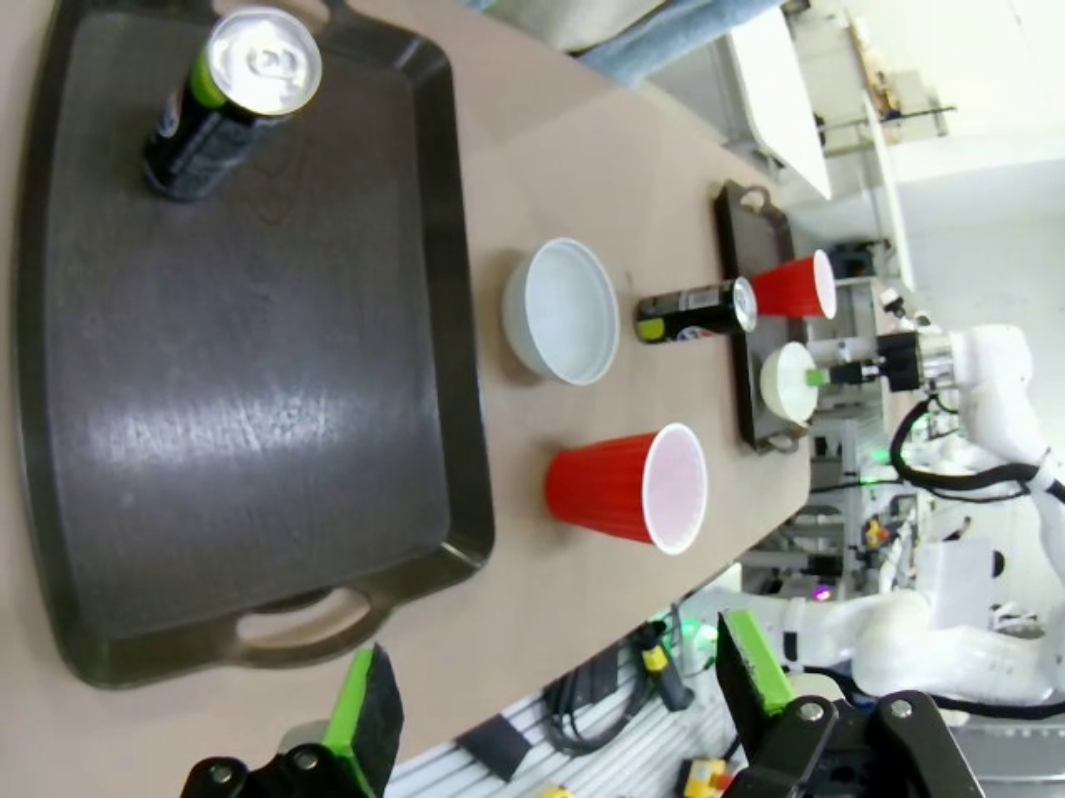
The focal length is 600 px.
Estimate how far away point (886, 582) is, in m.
2.390
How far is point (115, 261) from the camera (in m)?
0.255
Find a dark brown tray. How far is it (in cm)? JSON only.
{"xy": [250, 398], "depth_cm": 31.5}
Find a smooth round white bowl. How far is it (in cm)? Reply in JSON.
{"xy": [559, 306], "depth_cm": 48.5}
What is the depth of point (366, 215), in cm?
37.7
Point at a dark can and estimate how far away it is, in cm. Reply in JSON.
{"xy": [253, 75], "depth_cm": 19.9}
